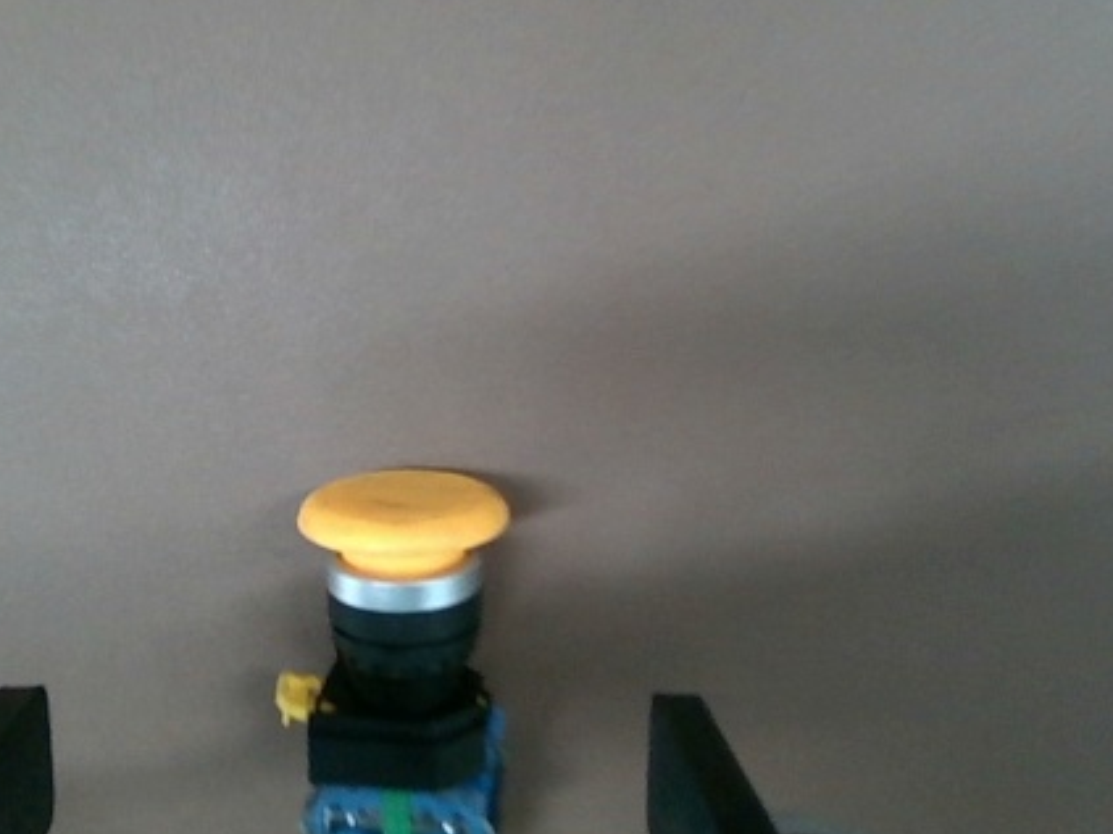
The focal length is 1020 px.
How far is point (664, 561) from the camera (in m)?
0.207
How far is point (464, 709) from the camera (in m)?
0.192
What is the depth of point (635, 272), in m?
0.202
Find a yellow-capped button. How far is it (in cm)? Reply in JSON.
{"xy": [401, 524], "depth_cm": 18.5}
